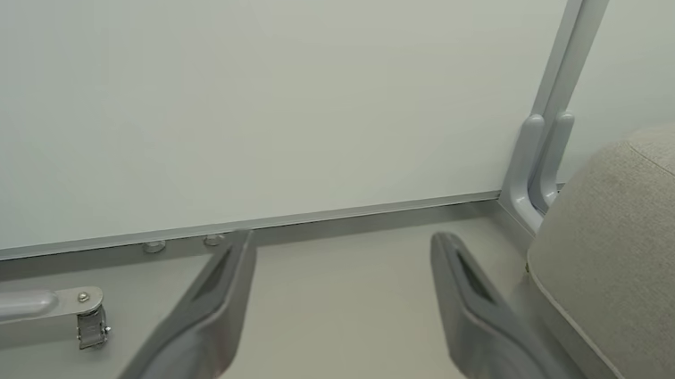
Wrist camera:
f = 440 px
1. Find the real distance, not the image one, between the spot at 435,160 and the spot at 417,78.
approximately 16.0 centimeters
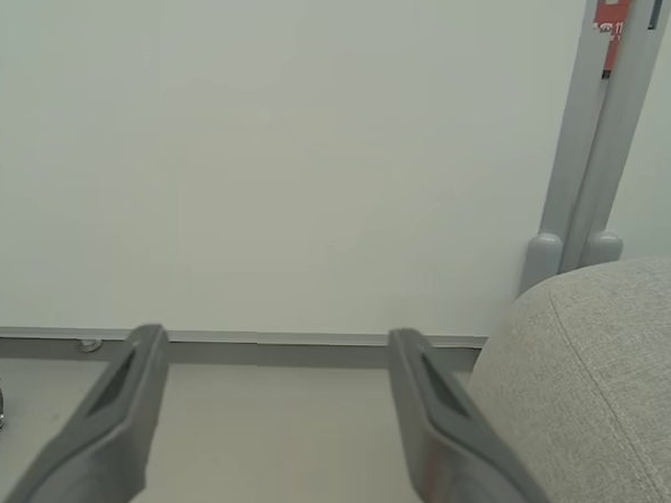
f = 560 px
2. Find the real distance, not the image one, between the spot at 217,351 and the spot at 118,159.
approximately 35.4 centimeters
